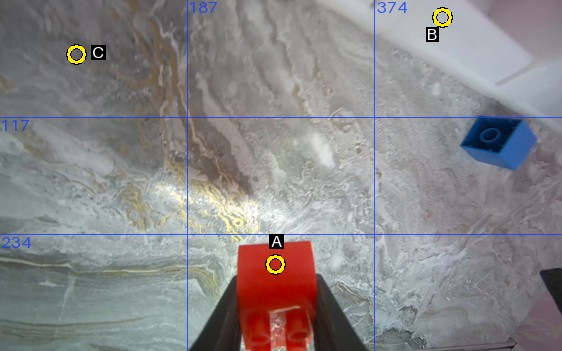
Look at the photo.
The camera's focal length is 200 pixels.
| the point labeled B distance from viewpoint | 0.10 m |
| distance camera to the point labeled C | 0.10 m |
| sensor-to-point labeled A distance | 0.08 m |
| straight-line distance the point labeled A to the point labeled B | 0.14 m |
